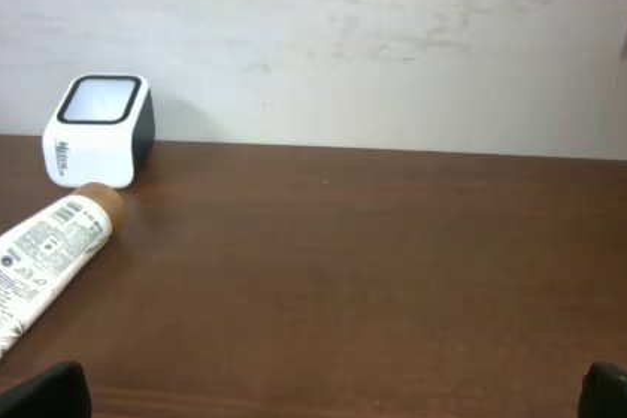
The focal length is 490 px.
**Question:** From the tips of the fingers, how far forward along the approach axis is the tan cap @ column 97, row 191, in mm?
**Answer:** 299 millimetres

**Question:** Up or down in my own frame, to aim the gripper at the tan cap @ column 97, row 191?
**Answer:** Down

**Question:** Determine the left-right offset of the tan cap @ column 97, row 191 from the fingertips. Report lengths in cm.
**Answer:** Left by 19.3 centimetres

